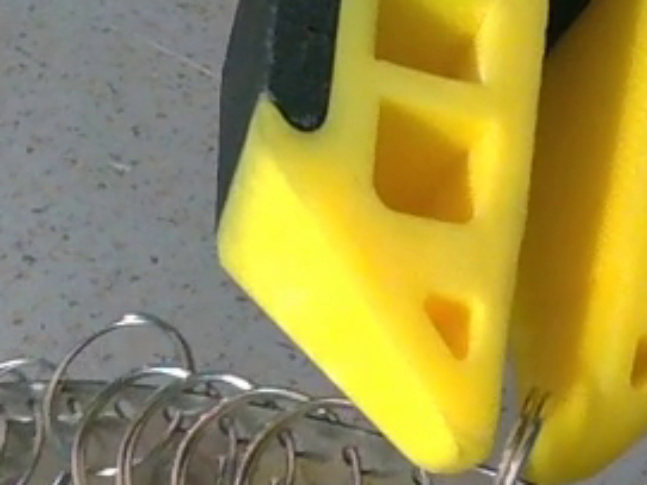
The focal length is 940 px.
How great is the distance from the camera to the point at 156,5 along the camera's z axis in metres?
0.390

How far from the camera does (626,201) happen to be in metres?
0.091

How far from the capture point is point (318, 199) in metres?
0.083

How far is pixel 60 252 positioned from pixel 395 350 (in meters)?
0.221

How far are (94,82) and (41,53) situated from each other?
0.023 meters

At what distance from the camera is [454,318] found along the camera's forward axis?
86 millimetres

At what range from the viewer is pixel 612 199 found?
9.3cm

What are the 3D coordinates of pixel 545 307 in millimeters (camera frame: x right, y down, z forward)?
(25, 7, 104)

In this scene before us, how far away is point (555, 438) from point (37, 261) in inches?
8.60

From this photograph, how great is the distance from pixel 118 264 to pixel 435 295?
0.709ft

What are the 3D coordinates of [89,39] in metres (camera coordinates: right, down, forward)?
(-0.086, -0.075, 0.365)

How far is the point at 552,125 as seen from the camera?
113 mm

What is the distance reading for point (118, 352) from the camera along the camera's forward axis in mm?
266

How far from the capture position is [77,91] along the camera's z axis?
0.343m

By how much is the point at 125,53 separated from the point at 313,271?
0.294 metres

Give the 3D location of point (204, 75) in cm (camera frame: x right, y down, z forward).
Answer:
(-4.4, -6.3, 36.4)

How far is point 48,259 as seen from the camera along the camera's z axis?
0.285 metres

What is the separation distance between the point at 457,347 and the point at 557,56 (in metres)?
0.048
